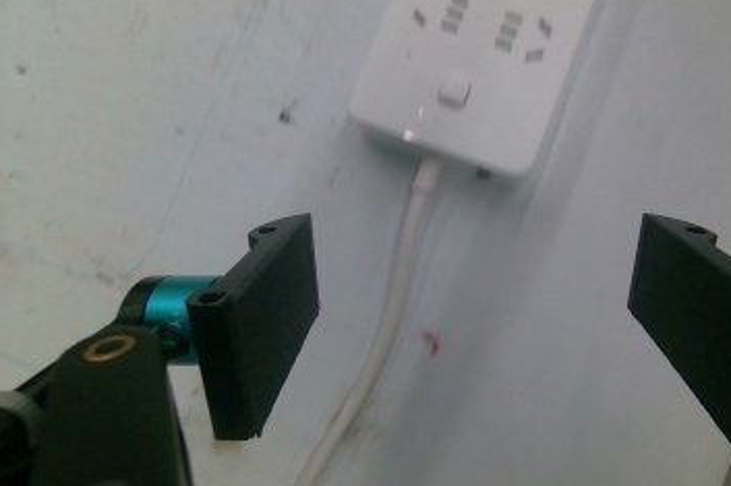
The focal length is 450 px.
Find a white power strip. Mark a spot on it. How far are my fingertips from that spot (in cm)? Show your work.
Where the fingertips would meet: pixel (473, 267), depth ≈ 11.4 cm
White power strip: pixel (475, 46), depth ≈ 19.7 cm
Forward = object depth - fingertip depth = 19.7 - 11.4 = 8.3 cm
Right of the fingertips ≈ 0.8 cm
Down from the fingertips ≈ -9.2 cm
Distance = √(forward² + right² + down²) = √(8.3² + 0.8² + (-9.2)²) = 12.4 cm
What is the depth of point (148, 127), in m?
0.237
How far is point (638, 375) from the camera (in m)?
0.207
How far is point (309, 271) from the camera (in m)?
0.113
